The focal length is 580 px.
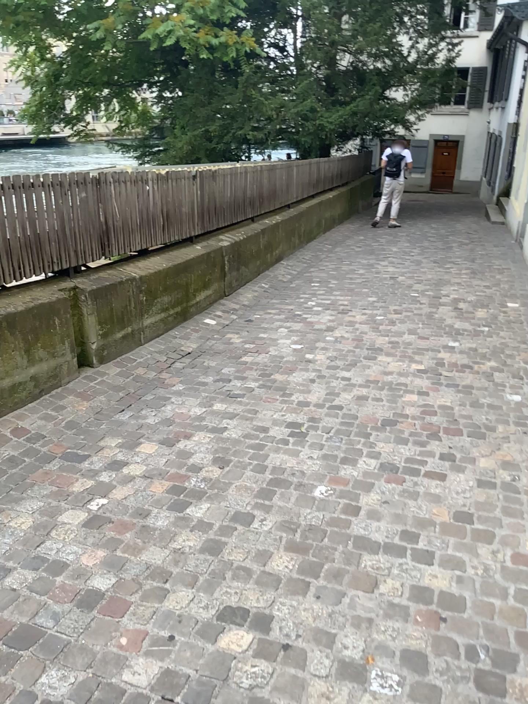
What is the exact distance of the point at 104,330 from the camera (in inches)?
154

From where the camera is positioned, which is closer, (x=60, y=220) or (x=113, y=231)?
(x=60, y=220)

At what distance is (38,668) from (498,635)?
4.52 feet

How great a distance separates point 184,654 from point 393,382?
98.9 inches

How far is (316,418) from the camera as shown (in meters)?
3.34

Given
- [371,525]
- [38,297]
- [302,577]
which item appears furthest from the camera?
[38,297]

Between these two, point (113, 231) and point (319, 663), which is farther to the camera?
point (113, 231)

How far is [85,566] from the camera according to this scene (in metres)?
2.11

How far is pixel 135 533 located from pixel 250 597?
580mm

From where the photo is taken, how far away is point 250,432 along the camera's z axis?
3164mm

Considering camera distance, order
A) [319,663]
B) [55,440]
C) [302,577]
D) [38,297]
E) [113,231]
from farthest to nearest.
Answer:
[113,231] > [38,297] > [55,440] > [302,577] > [319,663]

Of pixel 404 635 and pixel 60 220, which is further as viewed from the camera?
pixel 60 220

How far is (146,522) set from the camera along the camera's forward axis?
2.37 m

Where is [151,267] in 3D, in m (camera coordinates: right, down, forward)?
(-0.85, -0.59, 4.43)

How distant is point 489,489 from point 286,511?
93cm

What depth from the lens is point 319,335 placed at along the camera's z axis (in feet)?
16.1

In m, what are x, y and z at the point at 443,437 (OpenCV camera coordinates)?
(0.96, 0.50, 3.11)

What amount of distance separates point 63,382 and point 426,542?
233 cm

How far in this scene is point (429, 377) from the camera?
3994mm

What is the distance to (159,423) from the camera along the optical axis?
3234 millimetres

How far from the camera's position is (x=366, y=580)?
204 cm

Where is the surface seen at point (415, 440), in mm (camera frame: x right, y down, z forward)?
(803, 505, 3078)

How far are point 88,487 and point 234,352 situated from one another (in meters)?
2.00
